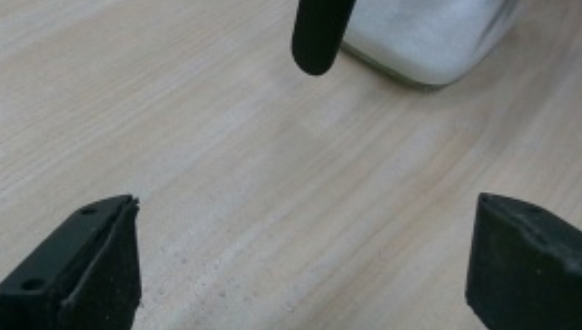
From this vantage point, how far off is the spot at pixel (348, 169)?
Looks like 15.9cm.

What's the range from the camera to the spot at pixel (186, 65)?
It's roughly 17.8cm from the lens.

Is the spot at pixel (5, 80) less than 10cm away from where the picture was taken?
No

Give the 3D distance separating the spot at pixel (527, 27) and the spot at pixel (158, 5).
It's about 15.8cm.

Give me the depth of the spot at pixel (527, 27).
Somewhere near 21.5cm.

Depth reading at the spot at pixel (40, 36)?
The depth is 17.7cm.

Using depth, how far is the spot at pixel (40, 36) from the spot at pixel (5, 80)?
The distance is about 2.4cm.

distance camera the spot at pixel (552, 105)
It's 18.9cm away.

